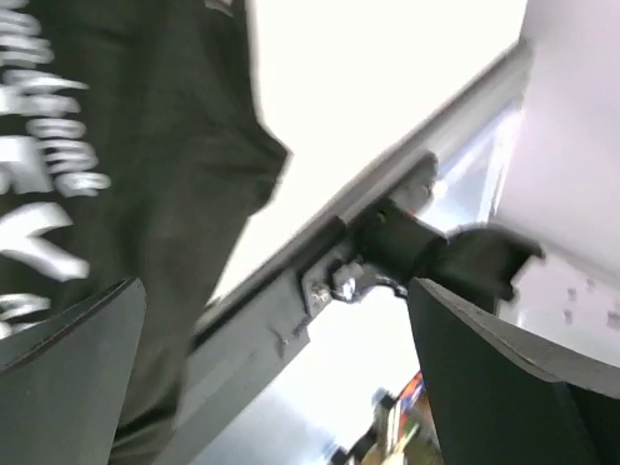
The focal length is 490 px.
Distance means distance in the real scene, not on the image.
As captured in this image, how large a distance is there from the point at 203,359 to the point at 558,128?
0.52 m

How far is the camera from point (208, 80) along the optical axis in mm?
239

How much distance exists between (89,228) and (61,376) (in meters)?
0.14

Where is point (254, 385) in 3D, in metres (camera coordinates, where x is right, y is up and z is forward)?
(-0.055, -0.146, 0.464)

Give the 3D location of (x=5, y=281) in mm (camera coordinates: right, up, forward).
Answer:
(-137, -22, 212)

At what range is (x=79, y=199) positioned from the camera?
215 millimetres

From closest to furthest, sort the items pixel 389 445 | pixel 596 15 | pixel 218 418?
pixel 218 418, pixel 596 15, pixel 389 445

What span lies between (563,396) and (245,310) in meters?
0.34

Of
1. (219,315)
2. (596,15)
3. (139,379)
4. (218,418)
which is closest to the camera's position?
(139,379)

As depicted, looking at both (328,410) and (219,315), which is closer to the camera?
(219,315)

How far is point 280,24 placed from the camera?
0.28 meters

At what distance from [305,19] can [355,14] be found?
0.159 ft

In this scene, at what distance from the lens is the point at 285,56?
0.966 feet

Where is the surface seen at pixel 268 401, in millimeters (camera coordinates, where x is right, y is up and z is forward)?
(-46, -176, 508)

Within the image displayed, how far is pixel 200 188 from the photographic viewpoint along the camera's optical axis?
26.0 centimetres

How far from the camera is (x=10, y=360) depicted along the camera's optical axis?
83 mm

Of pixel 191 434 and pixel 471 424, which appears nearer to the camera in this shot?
pixel 471 424

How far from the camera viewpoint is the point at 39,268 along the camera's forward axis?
0.22 meters

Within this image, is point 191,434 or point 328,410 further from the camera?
point 328,410

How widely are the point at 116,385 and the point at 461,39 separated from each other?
16.98 inches

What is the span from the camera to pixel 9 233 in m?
0.20

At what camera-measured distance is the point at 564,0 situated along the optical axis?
1.759 ft

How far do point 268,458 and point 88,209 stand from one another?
0.46 metres
